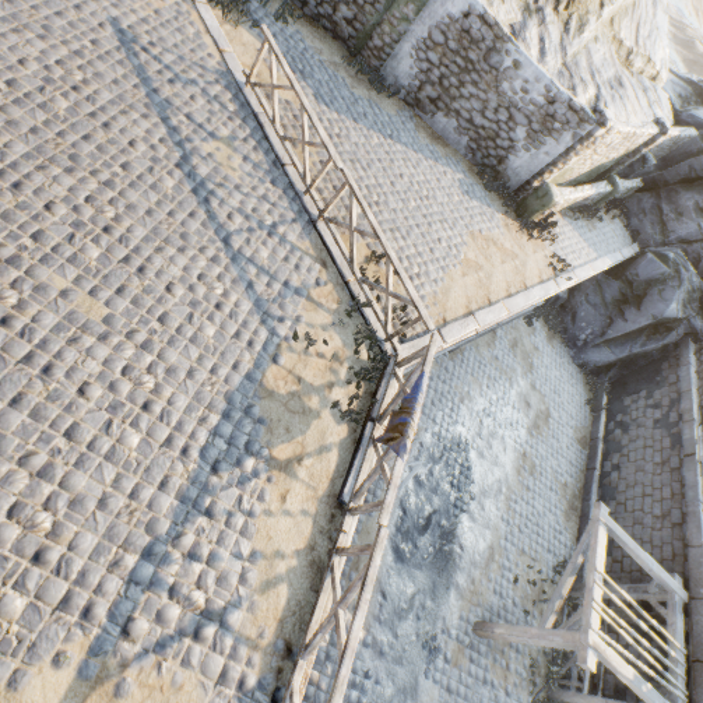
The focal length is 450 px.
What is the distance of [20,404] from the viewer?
5106mm

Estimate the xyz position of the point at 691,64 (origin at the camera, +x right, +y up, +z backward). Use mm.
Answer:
(49361, 42024, -67236)

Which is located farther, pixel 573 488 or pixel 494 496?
pixel 573 488

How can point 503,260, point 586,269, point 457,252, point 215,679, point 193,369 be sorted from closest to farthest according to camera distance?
point 215,679
point 193,369
point 457,252
point 503,260
point 586,269

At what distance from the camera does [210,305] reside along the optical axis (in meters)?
7.04

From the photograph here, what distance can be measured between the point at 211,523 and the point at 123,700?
6.28ft

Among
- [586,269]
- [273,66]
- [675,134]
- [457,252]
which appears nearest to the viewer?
[273,66]

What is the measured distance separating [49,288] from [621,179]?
20733 millimetres

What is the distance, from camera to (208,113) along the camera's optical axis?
8.66m

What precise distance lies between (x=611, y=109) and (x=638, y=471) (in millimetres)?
13071

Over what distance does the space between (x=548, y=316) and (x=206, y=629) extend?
58.8 feet

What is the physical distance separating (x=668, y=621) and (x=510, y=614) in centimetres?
348

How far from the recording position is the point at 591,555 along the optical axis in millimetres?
10477

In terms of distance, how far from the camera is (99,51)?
305 inches

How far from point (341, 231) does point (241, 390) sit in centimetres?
441

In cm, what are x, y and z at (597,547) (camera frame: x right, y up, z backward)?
(547, -437, -1054)

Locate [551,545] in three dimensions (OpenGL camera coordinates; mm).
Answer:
(6020, -5882, -14204)

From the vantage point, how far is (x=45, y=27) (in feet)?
23.9

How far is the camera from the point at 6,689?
422 centimetres

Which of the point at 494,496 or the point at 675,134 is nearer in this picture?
the point at 494,496

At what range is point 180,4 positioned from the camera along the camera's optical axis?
9.47 metres

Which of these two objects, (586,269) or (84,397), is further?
(586,269)

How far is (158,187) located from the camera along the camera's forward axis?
24.1 feet
